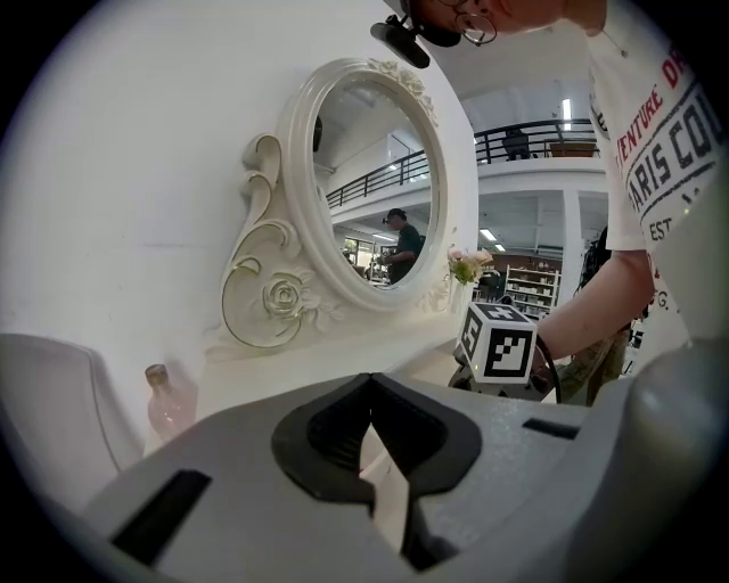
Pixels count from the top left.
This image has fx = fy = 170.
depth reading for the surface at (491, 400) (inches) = 2.4
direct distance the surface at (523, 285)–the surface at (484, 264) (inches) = 267.7
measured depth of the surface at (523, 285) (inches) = 193.7
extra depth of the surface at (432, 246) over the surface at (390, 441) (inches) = 17.5
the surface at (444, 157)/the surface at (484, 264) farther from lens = surface at (484, 264)
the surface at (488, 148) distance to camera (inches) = 84.6
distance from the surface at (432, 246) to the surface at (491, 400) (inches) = 20.8
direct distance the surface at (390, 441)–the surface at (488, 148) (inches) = 156.8
